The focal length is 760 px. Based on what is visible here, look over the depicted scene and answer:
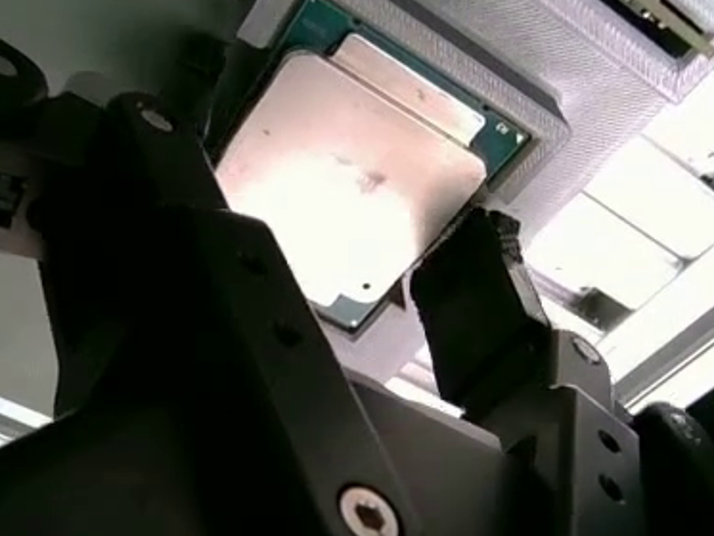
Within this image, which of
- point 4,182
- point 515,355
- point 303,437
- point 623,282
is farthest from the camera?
point 623,282

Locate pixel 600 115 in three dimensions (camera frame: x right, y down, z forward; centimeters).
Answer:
(4.6, -2.9, 15.3)

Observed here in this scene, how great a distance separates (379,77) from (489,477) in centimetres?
7.1

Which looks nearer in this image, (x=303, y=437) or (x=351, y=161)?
(x=303, y=437)

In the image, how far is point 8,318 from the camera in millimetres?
174

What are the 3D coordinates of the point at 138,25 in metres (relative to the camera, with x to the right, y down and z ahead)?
(-0.039, -0.043, 0.135)

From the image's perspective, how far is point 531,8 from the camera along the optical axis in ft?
0.462

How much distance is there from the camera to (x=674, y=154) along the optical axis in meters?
0.166

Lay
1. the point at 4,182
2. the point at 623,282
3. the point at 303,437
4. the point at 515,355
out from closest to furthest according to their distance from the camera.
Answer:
the point at 303,437 → the point at 4,182 → the point at 515,355 → the point at 623,282

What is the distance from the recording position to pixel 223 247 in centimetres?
9.0

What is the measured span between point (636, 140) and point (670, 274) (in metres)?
0.038

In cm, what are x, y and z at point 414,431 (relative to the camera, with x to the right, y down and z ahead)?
(0.7, 2.0, 9.4)

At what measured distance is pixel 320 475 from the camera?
0.068 meters

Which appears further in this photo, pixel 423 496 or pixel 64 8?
pixel 64 8

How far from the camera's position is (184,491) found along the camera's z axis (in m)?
0.069

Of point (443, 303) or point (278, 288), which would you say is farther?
point (443, 303)

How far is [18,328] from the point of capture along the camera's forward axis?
17.6cm

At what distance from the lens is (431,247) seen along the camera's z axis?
6.11 inches

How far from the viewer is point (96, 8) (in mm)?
132

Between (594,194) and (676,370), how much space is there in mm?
58

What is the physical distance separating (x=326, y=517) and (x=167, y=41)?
0.329 feet

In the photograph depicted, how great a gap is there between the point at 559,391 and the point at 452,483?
0.028 m

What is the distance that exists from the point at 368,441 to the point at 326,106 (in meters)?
0.072
